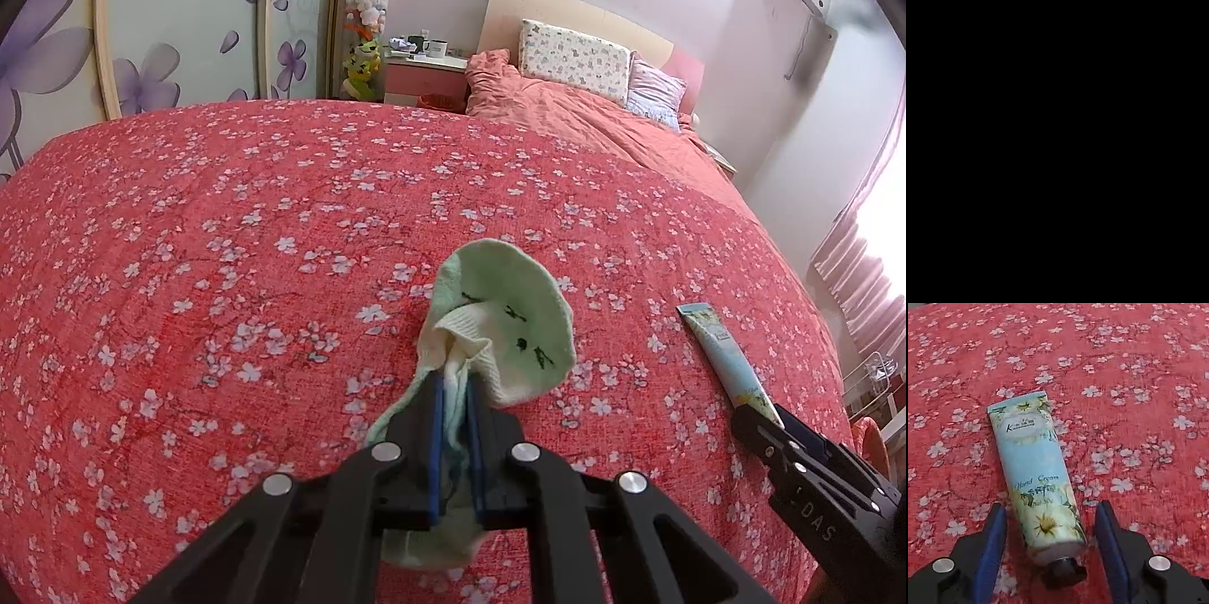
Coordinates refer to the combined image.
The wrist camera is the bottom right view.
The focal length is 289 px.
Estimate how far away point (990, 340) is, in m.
0.23
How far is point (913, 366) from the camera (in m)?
0.22
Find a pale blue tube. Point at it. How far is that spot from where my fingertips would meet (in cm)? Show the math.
Where the fingertips would meet: at (1056, 518), depth ≈ 12.9 cm
Pale blue tube: at (1040, 483), depth ≈ 11.9 cm
Ahead = object depth - fingertip depth = 11.9 - 12.9 = -1.0 cm
Right of the fingertips ≈ -0.7 cm
Down from the fingertips ≈ -1.8 cm
Straight-line distance = √(ahead² + right² + down²) = √((-1.0)² + (-0.7)² + (-1.8)²) = 2.2 cm
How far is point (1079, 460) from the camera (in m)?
0.15
